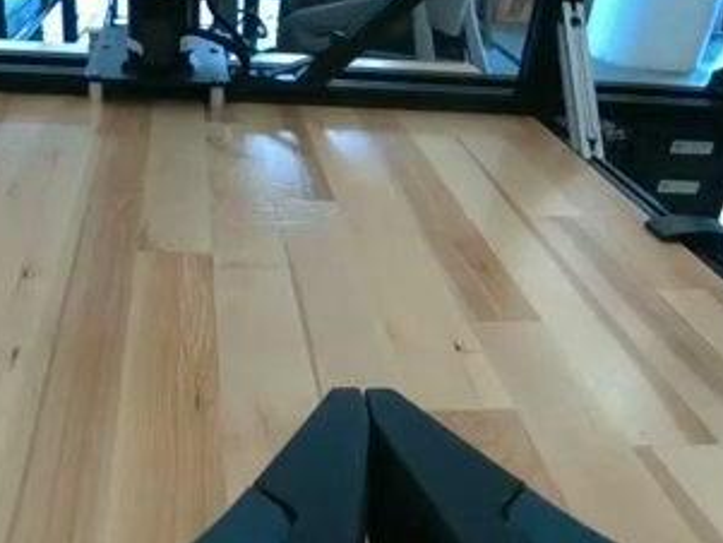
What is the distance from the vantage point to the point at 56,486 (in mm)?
296

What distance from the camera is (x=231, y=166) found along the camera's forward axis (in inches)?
24.01

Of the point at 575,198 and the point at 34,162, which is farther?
the point at 575,198

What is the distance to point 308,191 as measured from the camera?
0.583 metres

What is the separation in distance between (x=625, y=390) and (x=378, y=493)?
0.346 meters

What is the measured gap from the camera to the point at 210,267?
465 mm

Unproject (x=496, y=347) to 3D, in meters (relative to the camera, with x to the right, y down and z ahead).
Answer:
(0.071, 0.041, 0.426)

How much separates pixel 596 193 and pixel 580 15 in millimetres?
234

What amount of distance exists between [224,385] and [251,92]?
1.521 ft

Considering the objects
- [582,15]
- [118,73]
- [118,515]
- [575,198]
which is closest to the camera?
[118,515]

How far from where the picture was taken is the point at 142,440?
0.326 metres

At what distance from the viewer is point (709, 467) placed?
360 millimetres

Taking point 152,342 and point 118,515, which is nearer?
point 118,515

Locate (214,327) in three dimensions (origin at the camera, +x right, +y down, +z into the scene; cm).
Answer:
(-7.8, 3.0, 40.8)

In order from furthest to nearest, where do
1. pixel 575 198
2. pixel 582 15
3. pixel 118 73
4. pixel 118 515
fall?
pixel 582 15 > pixel 118 73 > pixel 575 198 > pixel 118 515

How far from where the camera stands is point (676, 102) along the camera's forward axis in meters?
0.860

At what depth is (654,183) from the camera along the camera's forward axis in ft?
2.928

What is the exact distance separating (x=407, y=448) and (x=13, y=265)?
41.2 centimetres

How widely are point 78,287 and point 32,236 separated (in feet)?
0.233

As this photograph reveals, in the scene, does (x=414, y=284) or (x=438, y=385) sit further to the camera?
(x=414, y=284)

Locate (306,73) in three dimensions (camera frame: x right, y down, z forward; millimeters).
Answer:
(-56, -195, 770)

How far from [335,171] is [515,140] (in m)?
0.208

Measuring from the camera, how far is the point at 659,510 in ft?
1.085
